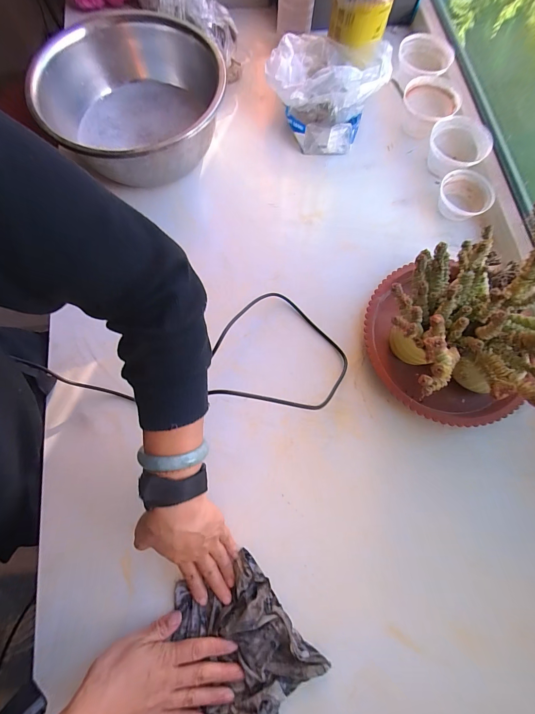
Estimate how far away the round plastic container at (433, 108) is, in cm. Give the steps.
Opposite edges: (423, 76), (423, 138)
Physical span ≈ 11.1 cm
Apparent span = 138 - 76 = 62 px
Focal length ≈ 310 px
Distance = focal length × physical span / apparent span = 310 × 11.1 / 62 = 55.5 cm
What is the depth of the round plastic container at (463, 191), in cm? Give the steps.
Opposite edges: (438, 196), (495, 196)
Physical span ≈ 9.5 cm
Apparent span = 495 - 438 = 57 px
Distance = focal length × physical span / apparent span = 310 × 9.5 / 57 = 51.7 cm
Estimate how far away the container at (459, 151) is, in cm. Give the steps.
Opposite edges: (428, 147), (493, 147)
Physical span ≈ 11.1 cm
Apparent span = 493 - 428 = 65 px
Distance = focal length × physical span / apparent span = 310 × 11.1 / 65 = 52.9 cm
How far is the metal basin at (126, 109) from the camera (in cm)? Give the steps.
Opposite edges: (25, 95), (224, 95)
Physical span ≈ 32.4 cm
Apparent span = 224 - 25 = 199 px
Distance = focal length × physical span / apparent span = 310 × 32.4 / 199 = 50.5 cm
